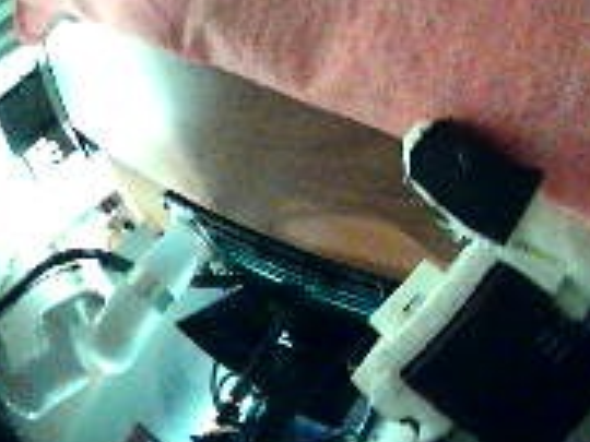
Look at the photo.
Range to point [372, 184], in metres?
About 0.095 m.
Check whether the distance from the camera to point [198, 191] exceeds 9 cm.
yes
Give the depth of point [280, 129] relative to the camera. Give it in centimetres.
The depth is 10.1 cm.
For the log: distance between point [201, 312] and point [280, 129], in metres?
I'd say 0.546 m.
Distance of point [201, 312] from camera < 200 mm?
no
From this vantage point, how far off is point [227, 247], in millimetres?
469 mm.
